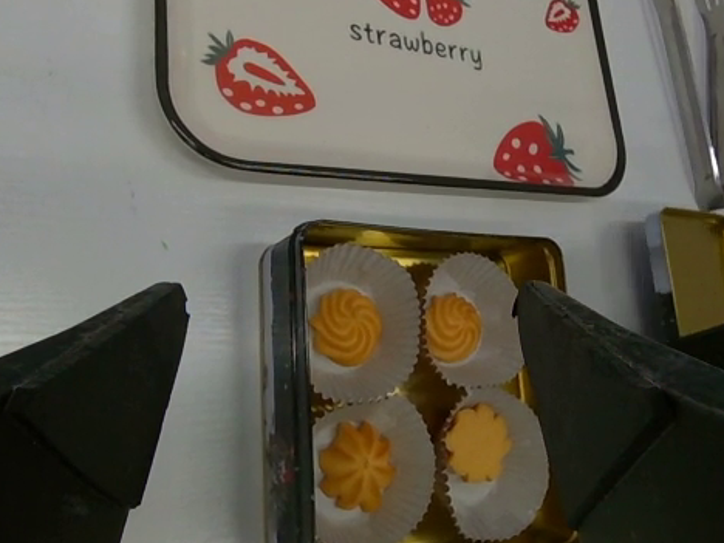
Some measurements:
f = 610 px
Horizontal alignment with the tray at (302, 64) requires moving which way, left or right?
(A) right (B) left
B
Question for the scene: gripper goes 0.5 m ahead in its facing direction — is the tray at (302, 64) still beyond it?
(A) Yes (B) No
B
